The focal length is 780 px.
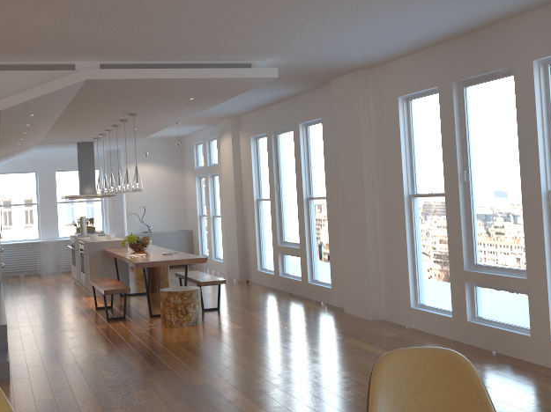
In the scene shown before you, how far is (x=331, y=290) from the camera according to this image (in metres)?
9.83

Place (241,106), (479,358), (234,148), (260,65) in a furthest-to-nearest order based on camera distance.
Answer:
(234,148) → (241,106) → (260,65) → (479,358)

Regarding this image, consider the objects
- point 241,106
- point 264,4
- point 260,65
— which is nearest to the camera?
point 264,4

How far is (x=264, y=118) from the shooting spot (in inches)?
461

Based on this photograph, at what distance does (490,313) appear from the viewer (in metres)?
6.89

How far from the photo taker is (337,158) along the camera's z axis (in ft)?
29.9

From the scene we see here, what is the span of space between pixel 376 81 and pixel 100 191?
20.7ft

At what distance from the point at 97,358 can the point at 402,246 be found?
3226 mm

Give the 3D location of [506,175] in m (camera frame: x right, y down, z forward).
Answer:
(1.89, -0.25, 6.56)

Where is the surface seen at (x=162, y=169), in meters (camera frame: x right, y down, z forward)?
(-2.40, -0.78, 16.48)

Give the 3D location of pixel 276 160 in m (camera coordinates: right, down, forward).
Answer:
(0.01, -0.67, 11.51)

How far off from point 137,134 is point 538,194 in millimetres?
8106

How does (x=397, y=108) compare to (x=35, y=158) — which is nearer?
(x=397, y=108)

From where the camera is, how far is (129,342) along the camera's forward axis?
7.91 m

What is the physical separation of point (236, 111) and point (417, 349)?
28.9 feet

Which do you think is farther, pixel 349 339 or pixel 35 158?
pixel 35 158

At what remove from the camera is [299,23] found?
5.88 metres

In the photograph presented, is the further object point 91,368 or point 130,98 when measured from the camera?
point 130,98

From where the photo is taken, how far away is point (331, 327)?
27.0 feet

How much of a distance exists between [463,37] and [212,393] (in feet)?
12.1

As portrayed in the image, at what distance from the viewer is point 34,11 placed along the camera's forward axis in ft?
16.3

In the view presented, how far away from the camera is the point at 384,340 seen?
7.45 metres

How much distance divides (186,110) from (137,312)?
264cm
